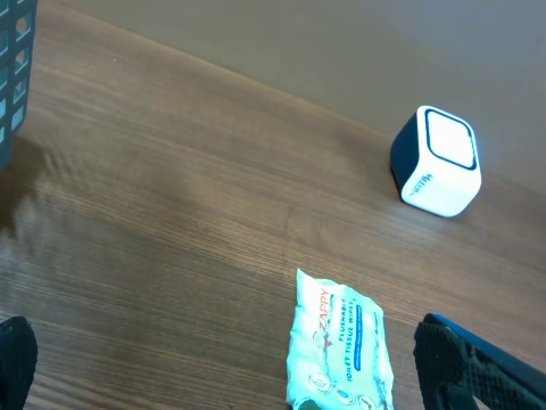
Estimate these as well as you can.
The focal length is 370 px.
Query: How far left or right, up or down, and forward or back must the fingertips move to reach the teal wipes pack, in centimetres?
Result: 7.3 cm to the right, 12.6 cm down and 10.0 cm forward
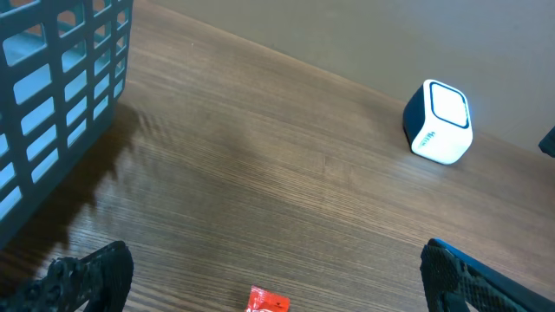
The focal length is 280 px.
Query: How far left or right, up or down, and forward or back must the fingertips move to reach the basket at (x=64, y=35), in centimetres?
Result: 12.1 cm to the left, 6.4 cm up and 10.1 cm forward
